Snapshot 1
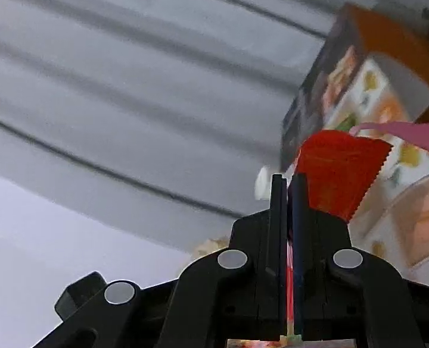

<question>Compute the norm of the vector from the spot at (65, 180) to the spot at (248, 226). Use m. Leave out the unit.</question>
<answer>1.66</answer>
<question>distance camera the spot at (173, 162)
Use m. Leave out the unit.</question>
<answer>1.59</answer>
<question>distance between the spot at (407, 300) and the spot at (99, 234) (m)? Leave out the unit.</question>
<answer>1.68</answer>
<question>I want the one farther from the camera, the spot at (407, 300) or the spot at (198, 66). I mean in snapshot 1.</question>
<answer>spot at (198, 66)</answer>
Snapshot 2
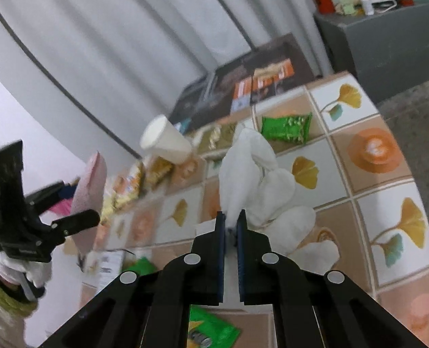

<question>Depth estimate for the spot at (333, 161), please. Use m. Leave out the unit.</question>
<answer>0.21</answer>
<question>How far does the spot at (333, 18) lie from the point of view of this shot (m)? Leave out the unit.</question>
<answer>0.53</answer>
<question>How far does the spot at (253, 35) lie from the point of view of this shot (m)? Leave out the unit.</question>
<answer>0.70</answer>
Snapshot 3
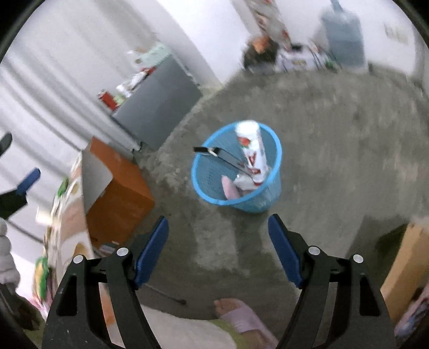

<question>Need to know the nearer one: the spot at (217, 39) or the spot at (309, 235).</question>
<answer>spot at (309, 235)</answer>
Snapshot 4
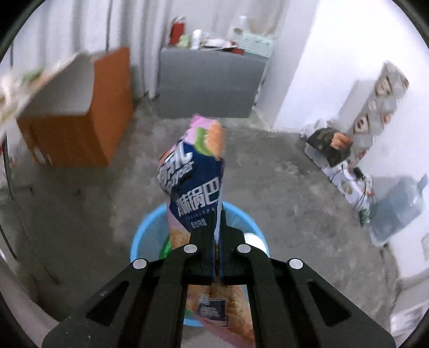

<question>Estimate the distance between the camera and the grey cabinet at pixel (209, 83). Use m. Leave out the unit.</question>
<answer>0.77</answer>
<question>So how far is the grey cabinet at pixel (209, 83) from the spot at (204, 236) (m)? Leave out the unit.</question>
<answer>0.86</answer>
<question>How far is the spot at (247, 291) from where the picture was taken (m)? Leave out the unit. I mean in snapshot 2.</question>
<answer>0.06</answer>
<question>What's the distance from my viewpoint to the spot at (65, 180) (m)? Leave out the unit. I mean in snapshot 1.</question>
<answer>1.61</answer>
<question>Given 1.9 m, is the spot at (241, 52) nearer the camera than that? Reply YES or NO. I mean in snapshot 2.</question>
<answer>YES</answer>
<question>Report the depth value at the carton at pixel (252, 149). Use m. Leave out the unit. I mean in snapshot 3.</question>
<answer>0.42</answer>
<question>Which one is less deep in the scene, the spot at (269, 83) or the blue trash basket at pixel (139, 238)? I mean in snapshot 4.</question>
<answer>blue trash basket at pixel (139, 238)</answer>
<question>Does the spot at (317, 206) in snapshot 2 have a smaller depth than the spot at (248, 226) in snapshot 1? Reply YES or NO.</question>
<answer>NO</answer>
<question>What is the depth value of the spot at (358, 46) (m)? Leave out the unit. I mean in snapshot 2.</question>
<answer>0.51</answer>
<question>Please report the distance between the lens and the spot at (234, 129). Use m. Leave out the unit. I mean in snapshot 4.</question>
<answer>0.91</answer>
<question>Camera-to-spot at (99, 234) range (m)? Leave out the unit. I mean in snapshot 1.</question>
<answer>1.62</answer>
